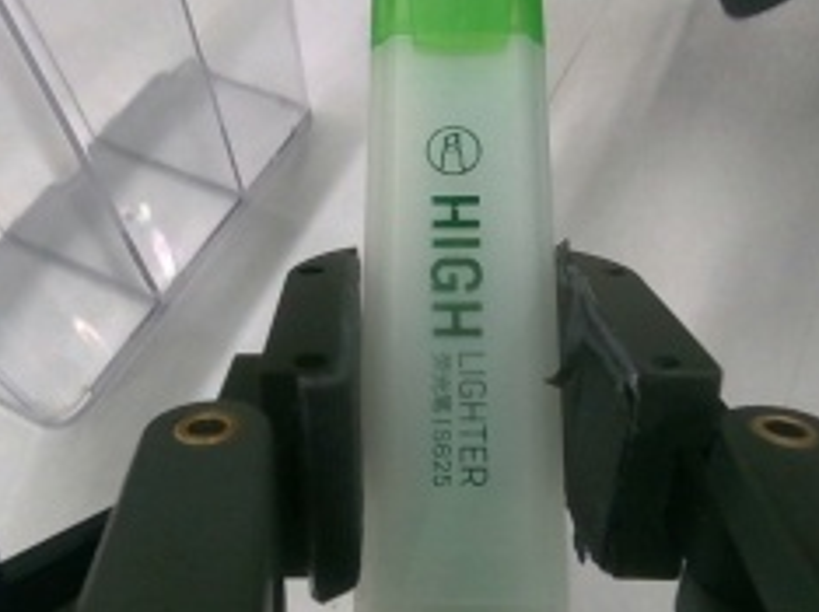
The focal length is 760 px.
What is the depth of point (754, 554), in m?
0.064
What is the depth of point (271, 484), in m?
0.067
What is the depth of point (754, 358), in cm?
19.0
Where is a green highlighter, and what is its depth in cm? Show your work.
Location: (460, 596)
Edge pixels: (365, 325), (554, 325)
Size in pixels = 554 - 365 = 189 px
Real size ≈ 2.1 cm
Depth = focal length * real size / size in pixels = 760 * 2.1 / 189 = 8.4 cm
